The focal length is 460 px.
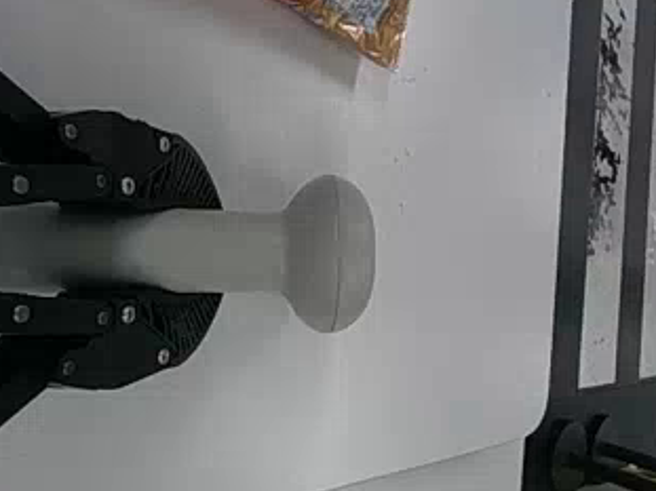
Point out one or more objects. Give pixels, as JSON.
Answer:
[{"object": "scanner", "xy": [325, 256]}]

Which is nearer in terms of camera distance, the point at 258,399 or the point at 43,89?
the point at 43,89

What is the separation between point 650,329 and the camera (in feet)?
8.263

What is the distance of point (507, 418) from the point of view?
15.23 inches

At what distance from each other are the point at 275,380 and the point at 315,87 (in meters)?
0.170

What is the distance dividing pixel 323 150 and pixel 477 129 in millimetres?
154

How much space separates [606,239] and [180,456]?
2.420 metres

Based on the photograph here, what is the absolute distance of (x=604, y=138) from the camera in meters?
2.144

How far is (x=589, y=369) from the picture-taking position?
6.781 feet

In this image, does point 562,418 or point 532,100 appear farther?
point 562,418

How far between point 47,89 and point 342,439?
24.1cm

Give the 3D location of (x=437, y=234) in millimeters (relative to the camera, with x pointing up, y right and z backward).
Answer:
(8, 81, -334)

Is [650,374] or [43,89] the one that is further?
[650,374]

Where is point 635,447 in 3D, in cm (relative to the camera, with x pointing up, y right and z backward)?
(-113.2, 171.7, -240.5)

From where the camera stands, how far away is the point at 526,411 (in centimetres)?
40.5

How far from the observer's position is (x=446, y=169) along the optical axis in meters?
0.338

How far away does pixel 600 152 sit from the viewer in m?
2.114

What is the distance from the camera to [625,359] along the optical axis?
230.6 cm
